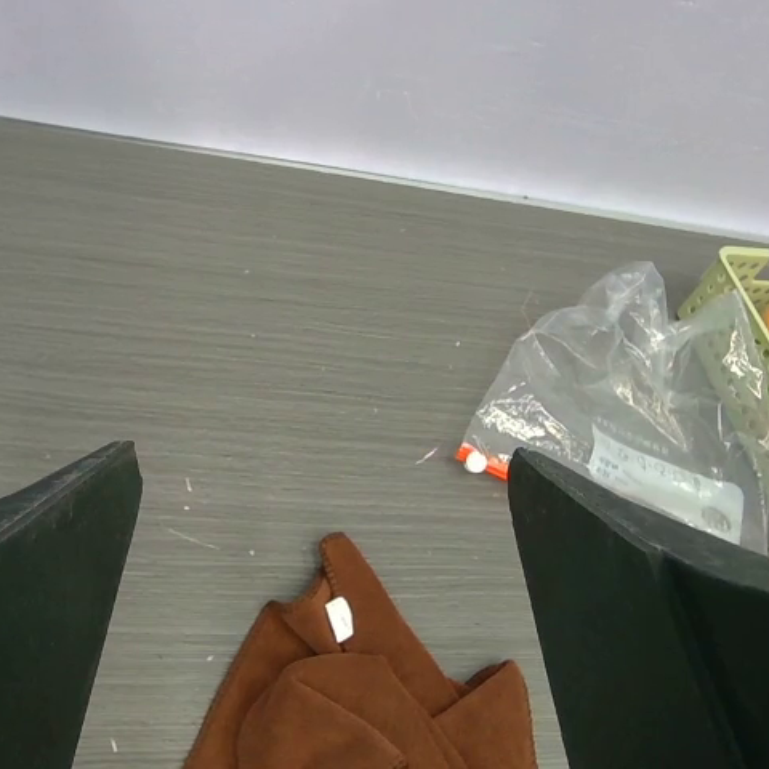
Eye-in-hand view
Q1. Is the target, the cloth at (x=305, y=700), left or right of where the fingers are? Reply in plain English.
A1. I'm going with left.

Q2. What's the remaining forward stroke to the cloth at (x=305, y=700)? (Unit: meters) Reply in plain English.
A2. 0.006 meters more.

